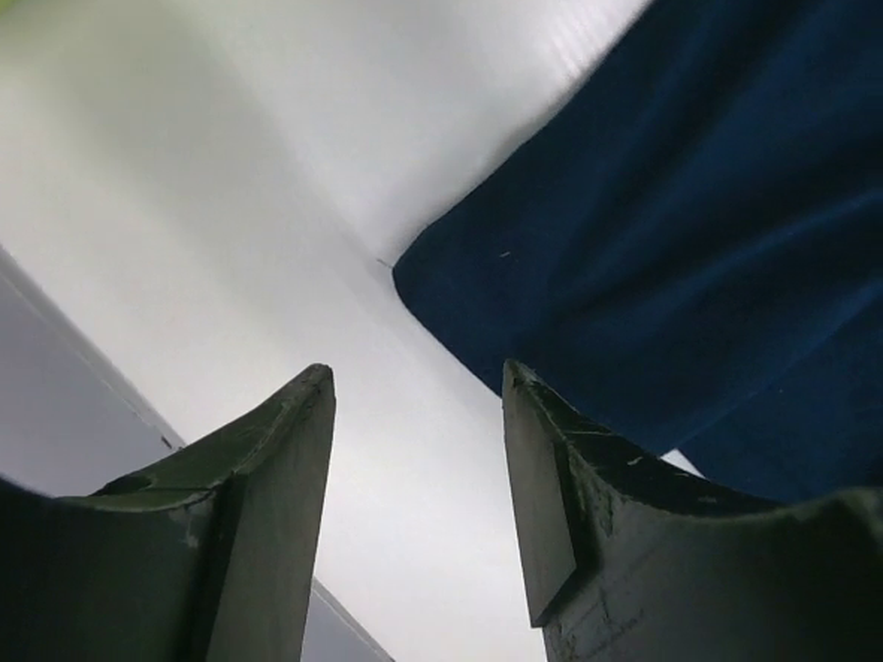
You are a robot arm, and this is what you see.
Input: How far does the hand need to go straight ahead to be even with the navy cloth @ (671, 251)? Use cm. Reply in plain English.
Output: Around 6.6 centimetres to go.
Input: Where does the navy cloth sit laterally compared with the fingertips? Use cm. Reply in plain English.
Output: It comes to 9.0 centimetres right.
